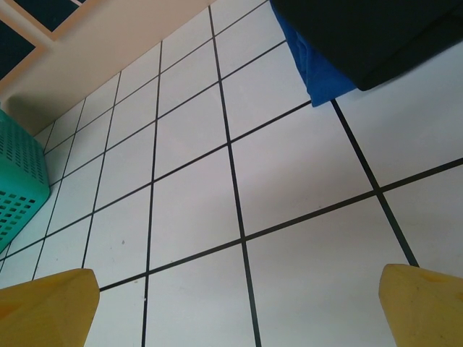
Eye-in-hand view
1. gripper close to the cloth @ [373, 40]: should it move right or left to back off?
Left.
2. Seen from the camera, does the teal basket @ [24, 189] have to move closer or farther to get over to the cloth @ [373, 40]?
Closer.
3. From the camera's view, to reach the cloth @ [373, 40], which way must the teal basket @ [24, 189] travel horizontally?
Right.
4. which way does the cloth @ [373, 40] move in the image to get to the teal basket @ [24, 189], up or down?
Down.
